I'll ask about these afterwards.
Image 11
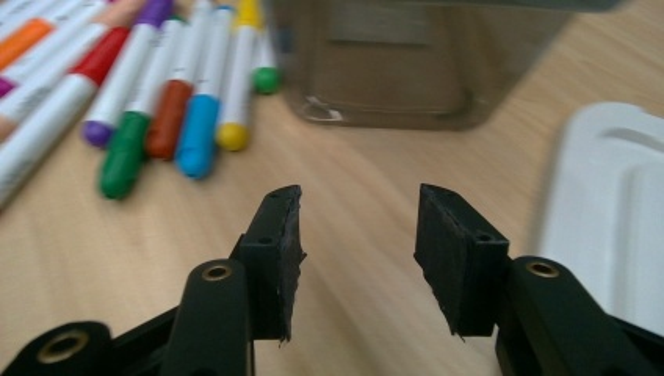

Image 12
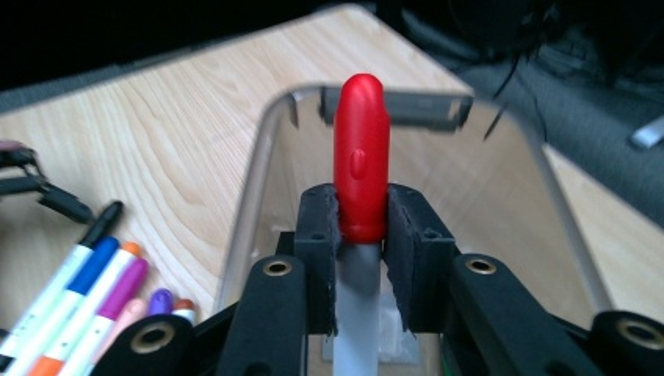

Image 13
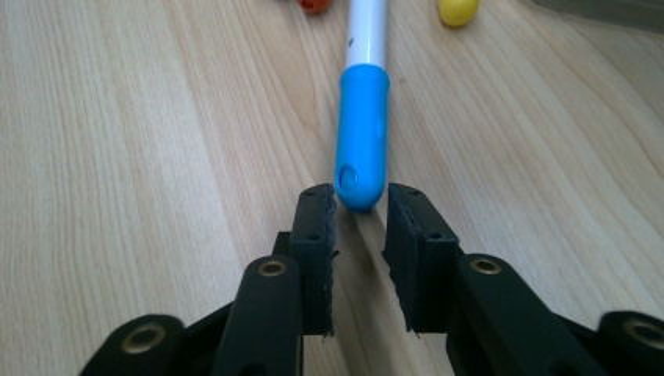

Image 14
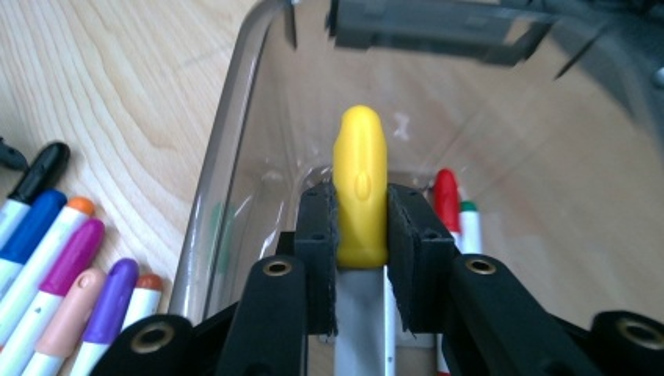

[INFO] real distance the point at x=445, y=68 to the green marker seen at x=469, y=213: 10.0 centimeters.
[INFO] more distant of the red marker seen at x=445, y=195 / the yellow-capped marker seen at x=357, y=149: The red marker.
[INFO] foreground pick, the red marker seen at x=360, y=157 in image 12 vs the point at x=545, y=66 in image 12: The red marker seen at x=360, y=157 in image 12.
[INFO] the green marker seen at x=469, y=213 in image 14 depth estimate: 22.6 centimeters.
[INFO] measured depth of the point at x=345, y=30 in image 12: 48.5 centimeters.
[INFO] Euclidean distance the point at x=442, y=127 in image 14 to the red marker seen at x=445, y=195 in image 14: 4.5 centimeters.
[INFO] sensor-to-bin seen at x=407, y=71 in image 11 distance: 15.5 centimeters.
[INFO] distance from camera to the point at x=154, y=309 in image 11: 14.3 centimeters.
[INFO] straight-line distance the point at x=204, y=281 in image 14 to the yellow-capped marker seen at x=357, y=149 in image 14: 6.0 centimeters.
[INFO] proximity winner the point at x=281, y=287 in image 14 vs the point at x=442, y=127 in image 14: The point at x=281, y=287 in image 14.
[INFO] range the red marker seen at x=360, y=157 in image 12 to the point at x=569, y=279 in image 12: 13.5 centimeters.
